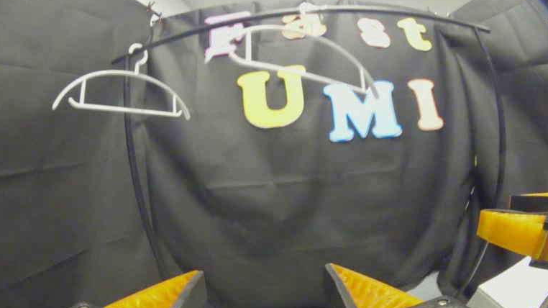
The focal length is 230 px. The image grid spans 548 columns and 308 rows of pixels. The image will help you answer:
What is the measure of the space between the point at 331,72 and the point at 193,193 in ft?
3.014

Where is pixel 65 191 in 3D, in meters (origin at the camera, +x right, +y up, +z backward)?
(-0.780, -0.156, -0.584)

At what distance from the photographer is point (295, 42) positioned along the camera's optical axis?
41.27 inches

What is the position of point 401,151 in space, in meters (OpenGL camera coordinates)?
(0.541, 0.015, -0.869)

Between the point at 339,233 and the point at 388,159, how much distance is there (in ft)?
1.330

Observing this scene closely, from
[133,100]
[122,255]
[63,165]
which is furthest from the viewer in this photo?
[133,100]

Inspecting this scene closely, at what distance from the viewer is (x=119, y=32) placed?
2.842ft

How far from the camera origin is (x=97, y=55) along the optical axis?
73.8cm

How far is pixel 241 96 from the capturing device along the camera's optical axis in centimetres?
103.2

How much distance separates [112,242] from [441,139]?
1.536m

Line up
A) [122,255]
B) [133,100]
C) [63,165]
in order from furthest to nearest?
1. [133,100]
2. [122,255]
3. [63,165]

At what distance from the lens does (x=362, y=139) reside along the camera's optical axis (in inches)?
35.98

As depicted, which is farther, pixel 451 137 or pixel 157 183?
pixel 157 183

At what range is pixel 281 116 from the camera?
990mm

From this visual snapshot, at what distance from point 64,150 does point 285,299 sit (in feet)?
3.967

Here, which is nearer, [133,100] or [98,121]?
[98,121]

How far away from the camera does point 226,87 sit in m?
1.052

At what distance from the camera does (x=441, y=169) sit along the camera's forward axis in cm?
81.1

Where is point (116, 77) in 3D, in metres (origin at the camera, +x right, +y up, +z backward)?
(-0.764, 0.437, -0.880)

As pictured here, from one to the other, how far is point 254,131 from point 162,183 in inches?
21.61

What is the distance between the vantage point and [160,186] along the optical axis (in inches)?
40.75

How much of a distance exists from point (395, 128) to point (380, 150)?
128 millimetres

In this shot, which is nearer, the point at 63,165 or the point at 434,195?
the point at 63,165
